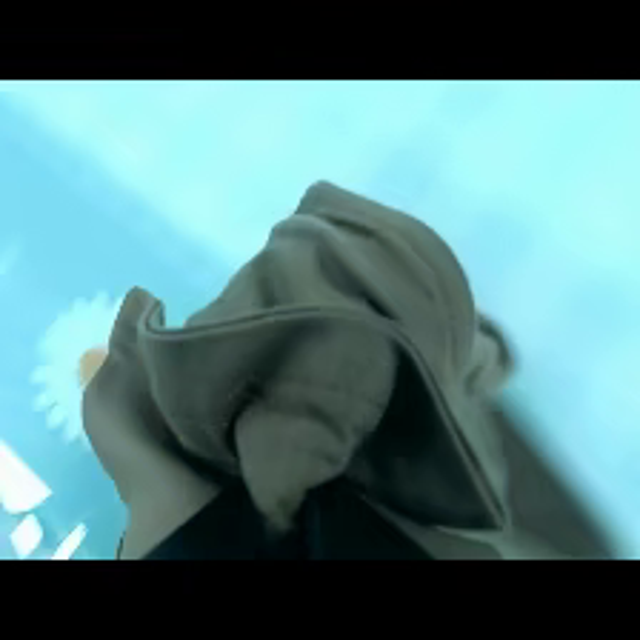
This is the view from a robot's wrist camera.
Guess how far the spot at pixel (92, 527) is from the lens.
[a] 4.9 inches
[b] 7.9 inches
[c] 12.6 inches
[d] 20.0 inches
d

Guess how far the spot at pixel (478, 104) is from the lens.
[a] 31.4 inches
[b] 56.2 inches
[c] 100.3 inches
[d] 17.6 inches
d

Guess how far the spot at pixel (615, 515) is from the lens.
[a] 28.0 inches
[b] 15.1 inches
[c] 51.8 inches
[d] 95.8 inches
b

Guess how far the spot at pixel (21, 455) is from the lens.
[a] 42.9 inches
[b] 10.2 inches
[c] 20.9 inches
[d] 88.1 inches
c

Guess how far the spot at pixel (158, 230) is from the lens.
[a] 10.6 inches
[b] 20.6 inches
b

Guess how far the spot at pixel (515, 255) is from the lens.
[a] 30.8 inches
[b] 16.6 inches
b

